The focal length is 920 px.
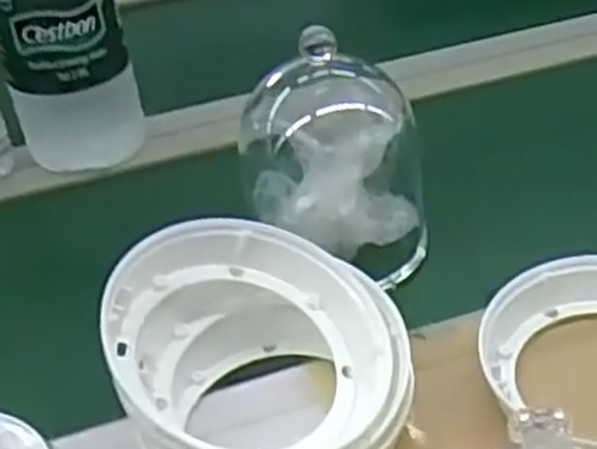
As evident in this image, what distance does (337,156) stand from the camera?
621 millimetres

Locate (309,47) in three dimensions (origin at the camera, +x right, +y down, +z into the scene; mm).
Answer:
(7, -112, 589)

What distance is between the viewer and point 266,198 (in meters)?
0.669

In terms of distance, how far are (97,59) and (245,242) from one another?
0.283 meters

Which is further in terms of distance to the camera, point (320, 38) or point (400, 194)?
point (400, 194)

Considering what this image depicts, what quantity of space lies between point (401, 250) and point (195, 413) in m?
0.198

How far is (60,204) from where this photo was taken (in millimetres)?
804

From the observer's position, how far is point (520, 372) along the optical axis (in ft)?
1.799

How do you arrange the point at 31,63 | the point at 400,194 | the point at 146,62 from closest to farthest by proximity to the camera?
the point at 400,194 < the point at 31,63 < the point at 146,62

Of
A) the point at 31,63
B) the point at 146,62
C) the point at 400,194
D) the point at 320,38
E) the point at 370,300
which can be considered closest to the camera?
the point at 370,300

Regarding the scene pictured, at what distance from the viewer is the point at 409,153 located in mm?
643

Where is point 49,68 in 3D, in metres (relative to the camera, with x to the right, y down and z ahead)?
(-0.192, -0.121, 0.732)

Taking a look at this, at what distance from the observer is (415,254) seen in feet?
2.194

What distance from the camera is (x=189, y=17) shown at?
0.837 metres

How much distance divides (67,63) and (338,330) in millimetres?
337

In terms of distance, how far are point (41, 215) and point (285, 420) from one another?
1.134 ft

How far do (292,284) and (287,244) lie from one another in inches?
0.97

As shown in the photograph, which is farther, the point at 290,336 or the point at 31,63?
the point at 31,63

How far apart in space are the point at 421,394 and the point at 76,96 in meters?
0.407

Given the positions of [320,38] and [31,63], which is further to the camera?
[31,63]

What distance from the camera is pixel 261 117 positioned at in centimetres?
61.8

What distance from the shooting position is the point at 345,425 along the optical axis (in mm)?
492

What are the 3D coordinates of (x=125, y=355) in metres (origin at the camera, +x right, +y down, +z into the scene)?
(-0.094, 0.071, 0.502)
